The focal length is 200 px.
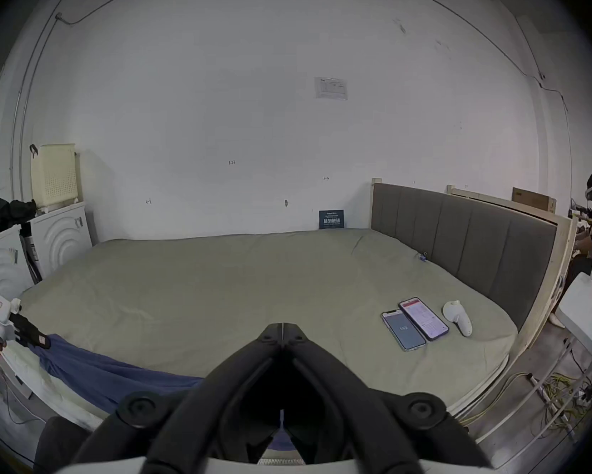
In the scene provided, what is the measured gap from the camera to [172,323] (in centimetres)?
45.7

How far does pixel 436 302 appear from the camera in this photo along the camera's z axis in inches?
20.36

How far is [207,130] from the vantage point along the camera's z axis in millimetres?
1098

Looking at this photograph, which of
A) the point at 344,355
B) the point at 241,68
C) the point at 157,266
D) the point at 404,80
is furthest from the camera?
the point at 404,80

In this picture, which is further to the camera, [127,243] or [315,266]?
[127,243]

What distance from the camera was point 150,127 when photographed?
3.318 feet

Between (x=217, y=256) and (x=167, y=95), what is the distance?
1154 mm

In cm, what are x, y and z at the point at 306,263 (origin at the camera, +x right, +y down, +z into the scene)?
(4.2, 11.2, 83.7)

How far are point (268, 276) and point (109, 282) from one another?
68.7 cm

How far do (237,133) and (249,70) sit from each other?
459mm

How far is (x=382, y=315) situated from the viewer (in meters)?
0.511

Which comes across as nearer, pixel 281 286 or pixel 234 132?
pixel 281 286

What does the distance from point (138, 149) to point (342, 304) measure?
153.5 cm

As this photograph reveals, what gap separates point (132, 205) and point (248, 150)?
0.941 meters

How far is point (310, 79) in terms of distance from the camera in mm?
1085

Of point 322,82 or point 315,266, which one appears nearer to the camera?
point 315,266

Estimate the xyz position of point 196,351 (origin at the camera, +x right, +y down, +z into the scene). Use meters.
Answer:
(-0.225, 0.264, 0.383)

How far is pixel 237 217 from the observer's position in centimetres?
129.4

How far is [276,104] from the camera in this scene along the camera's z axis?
3.664 feet

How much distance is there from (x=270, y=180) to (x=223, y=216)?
0.388 metres

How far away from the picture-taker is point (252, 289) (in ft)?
2.131

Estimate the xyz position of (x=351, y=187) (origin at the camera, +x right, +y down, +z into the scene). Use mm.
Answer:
(382, -343, 1347)

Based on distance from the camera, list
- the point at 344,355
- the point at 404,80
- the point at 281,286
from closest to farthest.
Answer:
the point at 344,355, the point at 281,286, the point at 404,80
